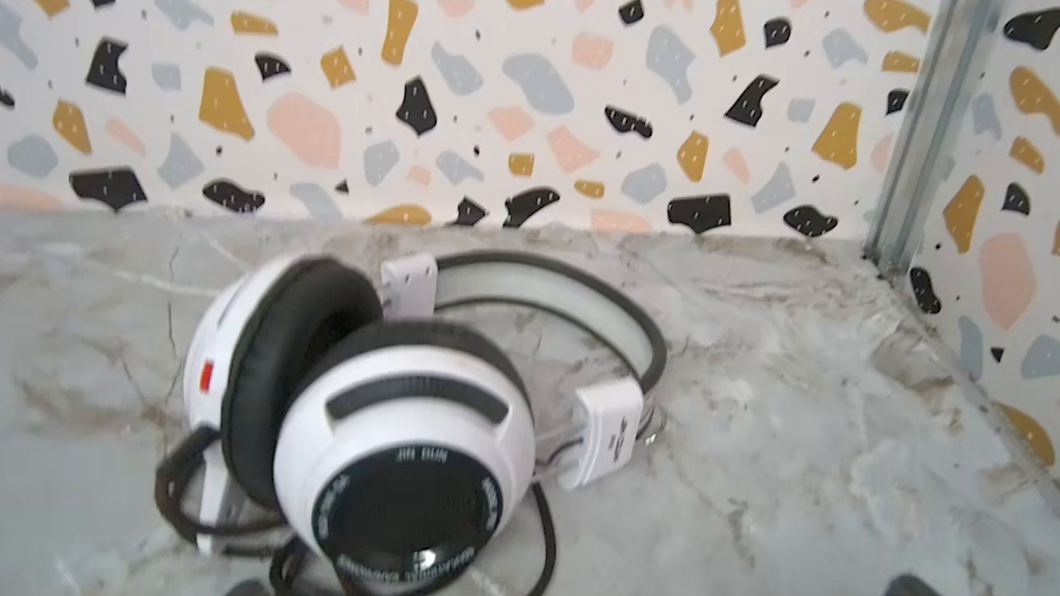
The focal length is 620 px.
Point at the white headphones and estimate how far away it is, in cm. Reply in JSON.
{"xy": [363, 406], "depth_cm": 21.3}
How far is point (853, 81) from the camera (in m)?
0.496
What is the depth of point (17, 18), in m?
0.452
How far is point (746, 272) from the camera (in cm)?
47.3
